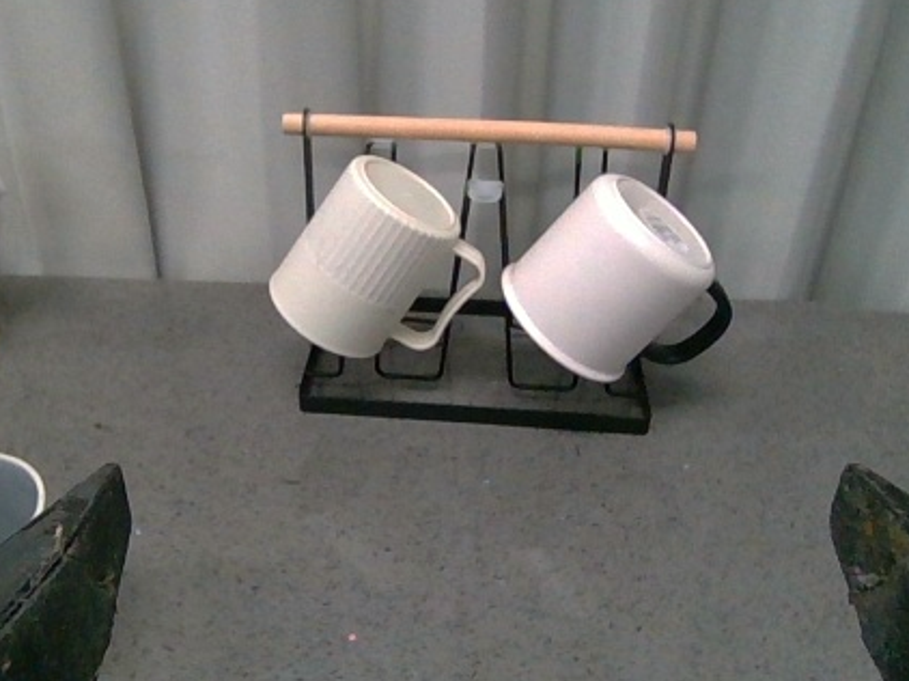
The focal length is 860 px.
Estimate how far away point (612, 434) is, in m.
0.542
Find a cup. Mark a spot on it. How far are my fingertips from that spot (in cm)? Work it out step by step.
Where the fingertips would meet: at (461, 487), depth ≈ 10.0 cm
Cup: at (380, 235), depth ≈ 47.4 cm
Ahead = object depth - fingertip depth = 47.4 - 10.0 = 37.4 cm
Right of the fingertips ≈ -1.5 cm
Down from the fingertips ≈ -5.5 cm
Distance = √(ahead² + right² + down²) = √(37.4² + (-1.5)² + (-5.5)²) = 37.8 cm
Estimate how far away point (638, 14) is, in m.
0.590
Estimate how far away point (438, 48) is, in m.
0.612
